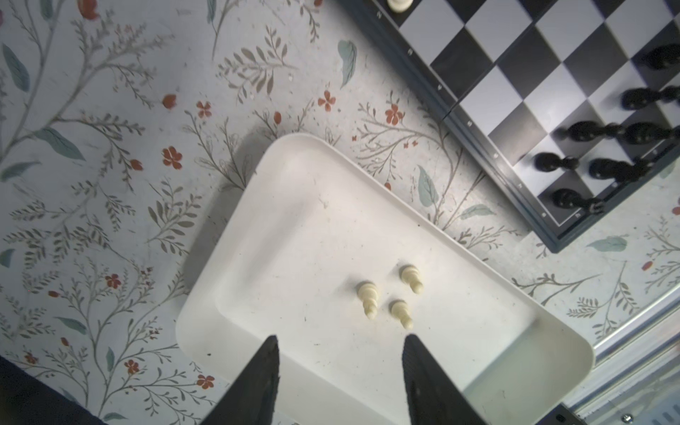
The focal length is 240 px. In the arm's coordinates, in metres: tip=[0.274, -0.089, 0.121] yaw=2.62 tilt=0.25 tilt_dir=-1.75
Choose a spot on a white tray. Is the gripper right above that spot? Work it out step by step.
White tray: at (319, 231)
Going straight down, the gripper lands at: (348, 247)
Offset right in the picture ≈ -0.024 m
Offset up in the picture ≈ 0.013 m
Picture right, in the arm's axes = (cos(yaw), sin(yaw)) = (cos(2.62), sin(2.62)) = (-0.867, 0.498)
Picture up, in the arm's axes = (-sin(yaw), cos(yaw)) = (-0.498, -0.867)
Move = offset right × picture right + offset up × picture up = -0.024 × (-0.867, 0.498) + 0.013 × (-0.498, -0.867) = (0.014, -0.023) m
Target = tip + move = (0.274, -0.089) + (0.014, -0.023) = (0.288, -0.112) m
Length of the move = √(0.014² + (-0.023)²) = 0.027 m
Lined up (within 0.02 m)? 0.027 ≥ 0.02, so no
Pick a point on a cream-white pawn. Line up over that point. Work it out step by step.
Cream-white pawn: at (367, 291)
Going straight down, the gripper lands at: (348, 247)
Offset right in the picture ≈ 0.015 m
Offset up in the picture ≈ -0.033 m
Picture right, in the arm's axes = (cos(yaw), sin(yaw)) = (cos(2.62), sin(2.62)) = (-0.867, 0.498)
Picture up, in the arm's axes = (-sin(yaw), cos(yaw)) = (-0.498, -0.867)
Move = offset right × picture right + offset up × picture up = 0.015 × (-0.867, 0.498) + (-0.033) × (-0.498, -0.867) = (0.003, 0.036) m
Target = tip + move = (0.274, -0.089) + (0.003, 0.036) = (0.277, -0.053) m
Length of the move = √(0.003² + 0.036²) = 0.036 m
Lined up to begin with (within 0.02 m)? 0.036 ≥ 0.02, so no
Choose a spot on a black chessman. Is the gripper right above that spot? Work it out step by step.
Black chessman: at (567, 198)
Going straight down, the gripper lands at: (348, 247)
Offset right in the picture ≈ 0.145 m
Offset up in the picture ≈ 0.045 m
Picture right, in the arm's axes = (cos(yaw), sin(yaw)) = (cos(2.62), sin(2.62)) = (-0.867, 0.498)
Picture up, in the arm's axes = (-sin(yaw), cos(yaw)) = (-0.498, -0.867)
Move = offset right × picture right + offset up × picture up = 0.145 × (-0.867, 0.498) + 0.045 × (-0.498, -0.867) = (-0.148, 0.033) m
Target = tip + move = (0.274, -0.089) + (-0.148, 0.033) = (0.126, -0.056) m
Length of the move = √((-0.148)² + 0.033²) = 0.152 m
Lined up (within 0.02 m)? 0.152 ≥ 0.02, so no
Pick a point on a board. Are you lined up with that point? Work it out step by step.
Board: at (518, 68)
Going straight down, the gripper lands at: (348, 247)
Offset right in the picture ≈ 0.103 m
Offset up in the picture ≈ 0.119 m
Picture right, in the arm's axes = (cos(yaw), sin(yaw)) = (cos(2.62), sin(2.62)) = (-0.867, 0.498)
Picture up, in the arm's axes = (-sin(yaw), cos(yaw)) = (-0.498, -0.867)
Move = offset right × picture right + offset up × picture up = 0.103 × (-0.867, 0.498) + 0.119 × (-0.498, -0.867) = (-0.149, -0.052) m
Target = tip + move = (0.274, -0.089) + (-0.149, -0.052) = (0.125, -0.141) m
Length of the move = √((-0.149)² + (-0.052)²) = 0.158 m
Lined up (within 0.02 m)? 0.158 ≥ 0.02, so no
